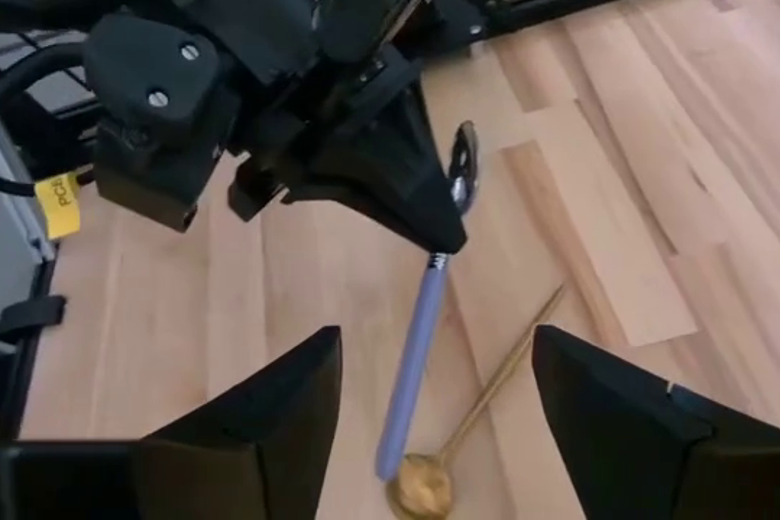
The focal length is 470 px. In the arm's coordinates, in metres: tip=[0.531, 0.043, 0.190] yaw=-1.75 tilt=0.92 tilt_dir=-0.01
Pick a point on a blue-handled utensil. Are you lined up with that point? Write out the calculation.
Blue-handled utensil: at (414, 355)
Spot straight below the gripper: (492, 461)
Offset right in the picture ≈ -0.023 m
Offset up in the picture ≈ 0.024 m
Picture right, in the arm's axes = (cos(yaw), sin(yaw)) = (cos(-1.75), sin(-1.75)) = (-0.178, -0.984)
Picture up, in the arm's axes = (-sin(yaw), cos(yaw)) = (0.984, -0.178)
Move = offset right × picture right + offset up × picture up = -0.023 × (-0.178, -0.984) + 0.024 × (0.984, -0.178) = (0.028, 0.018) m
New position = tip + move = (0.531, 0.043) + (0.028, 0.018) = (0.559, 0.061) m
Distance to move = √(0.028² + 0.018²) = 0.033 m
Lined up (within 0.02 m)? 0.033 ≥ 0.02, so no
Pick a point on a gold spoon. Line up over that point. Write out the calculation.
Gold spoon: at (450, 448)
Spot straight below the gripper: (492, 461)
Offset right in the picture ≈ -0.024 m
Offset up in the picture ≈ 0.008 m
Picture right, in the arm's axes = (cos(yaw), sin(yaw)) = (cos(-1.75), sin(-1.75)) = (-0.178, -0.984)
Picture up, in the arm's axes = (-sin(yaw), cos(yaw)) = (0.984, -0.178)
Move = offset right × picture right + offset up × picture up = -0.024 × (-0.178, -0.984) + 0.008 × (0.984, -0.178) = (0.012, 0.022) m
New position = tip + move = (0.531, 0.043) + (0.012, 0.022) = (0.543, 0.065) m
Distance to move = √(0.012² + 0.022²) = 0.025 m
Lined up to begin with (within 0.02 m)? 0.025 ≥ 0.02, so no
